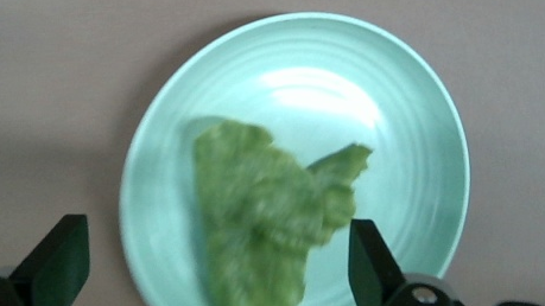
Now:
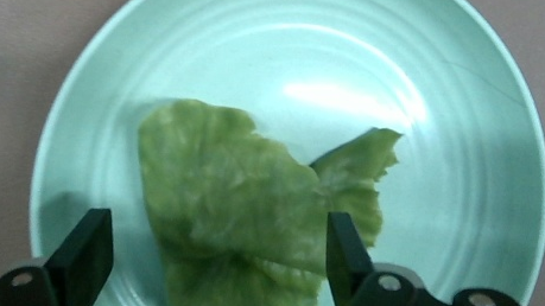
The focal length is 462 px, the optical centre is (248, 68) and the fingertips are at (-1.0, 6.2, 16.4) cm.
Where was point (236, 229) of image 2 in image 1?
[256, 210]
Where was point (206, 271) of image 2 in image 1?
[234, 237]
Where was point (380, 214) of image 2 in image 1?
[355, 204]
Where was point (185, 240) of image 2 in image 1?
[222, 215]
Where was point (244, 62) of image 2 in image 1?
[266, 92]
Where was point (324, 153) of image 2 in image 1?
[318, 159]
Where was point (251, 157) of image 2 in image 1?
[269, 162]
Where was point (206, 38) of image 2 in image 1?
[241, 74]
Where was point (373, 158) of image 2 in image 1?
[352, 165]
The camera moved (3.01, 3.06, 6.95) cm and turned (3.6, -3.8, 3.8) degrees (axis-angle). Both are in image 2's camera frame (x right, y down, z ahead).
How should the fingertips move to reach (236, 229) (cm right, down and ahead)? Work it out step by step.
In image 1: (256, 210)
Lens distortion: small
Corrected for the turn = (256, 210) rotated by (-3.6, 3.8, -3.8) degrees = (298, 241)
Disparity in x = 298 - 236 = 62 px
Pixels from centre = 298 - 248 = 50 px
Depth = (focal length · move right - pixels from centre · move ahead) / disparity = (462 · 3.01 - 50 · 6.95) / 62 = (1390.62 - 347.5) / 62 = 1043.12 / 62 = 16.8 cm
Right of the camera = (x - centre x) · depth / focal length = (236 - 248) · 16.8 / 462 = -0.4 cm
Down from the camera = (y - centre y) · depth / focal length = (229 - 68) · 16.8 / 462 = 5.9 cm
From the fingertips = (right, down, depth) - fingertips = (-0.4, 5.9, 16.8) - (-1.0, 6.2, 16.4) = (0.6, -0.3, 0.4) cm
Between the fingers? yes
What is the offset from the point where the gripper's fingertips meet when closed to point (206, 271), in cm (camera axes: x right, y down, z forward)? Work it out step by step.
In image 1: (234, 237)
Lens distortion: small
Corrected for the turn = (234, 237) rotated by (-3.6, 3.8, -3.8) degrees = (277, 270)
Disparity in x = 277 - 206 = 71 px
Pixels from centre = 277 - 248 = 29 px
Depth = (focal length · move right - pixels from centre · move ahead) / disparity = (462 · 3.01 - 29 · 6.95) / 71 = (1390.62 - 201.55) / 71 = 1189.07 / 71 = 16.7 cm
Right of the camera = (x - centre x) · depth / focal length = (206 - 248) · 16.7 / 462 = -1.5 cm
Down from the camera = (y - centre y) · depth / focal length = (271 - 68) · 16.7 / 462 = 7.3 cm
From the fingertips = (right, down, depth) - fingertips = (-1.5, 7.3, 16.7) - (-1.0, 6.2, 16.4) = (-0.5, 1.1, 0.3) cm
Between the fingers? maybe
